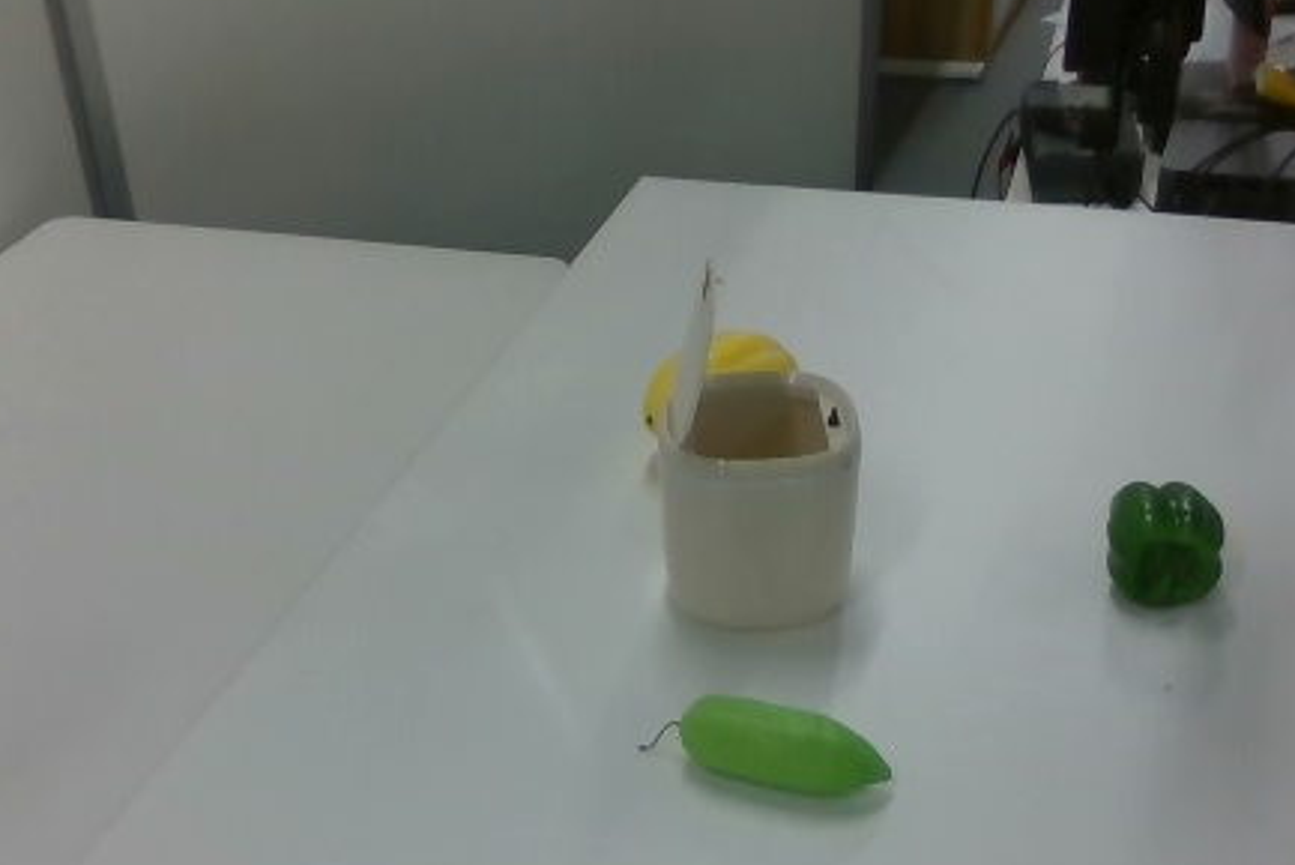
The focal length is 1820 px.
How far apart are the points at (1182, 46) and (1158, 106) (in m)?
0.04
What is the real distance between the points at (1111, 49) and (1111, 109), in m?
0.04
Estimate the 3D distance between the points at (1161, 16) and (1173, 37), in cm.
3.2
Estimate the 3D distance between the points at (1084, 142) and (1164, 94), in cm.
9.2
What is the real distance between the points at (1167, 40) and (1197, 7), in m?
0.03
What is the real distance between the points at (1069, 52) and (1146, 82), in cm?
11.9
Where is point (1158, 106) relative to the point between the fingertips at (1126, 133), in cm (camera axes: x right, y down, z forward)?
2.8, -2.4, 2.4
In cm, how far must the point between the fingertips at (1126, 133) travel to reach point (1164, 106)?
4.4
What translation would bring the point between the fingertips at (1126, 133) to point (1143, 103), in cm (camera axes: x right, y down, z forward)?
2.0, -2.7, 2.9
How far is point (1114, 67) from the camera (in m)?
1.03
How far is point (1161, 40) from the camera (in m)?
1.10
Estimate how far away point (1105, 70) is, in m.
1.02
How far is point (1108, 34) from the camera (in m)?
1.01
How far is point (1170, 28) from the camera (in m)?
1.08
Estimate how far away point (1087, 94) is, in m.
1.04
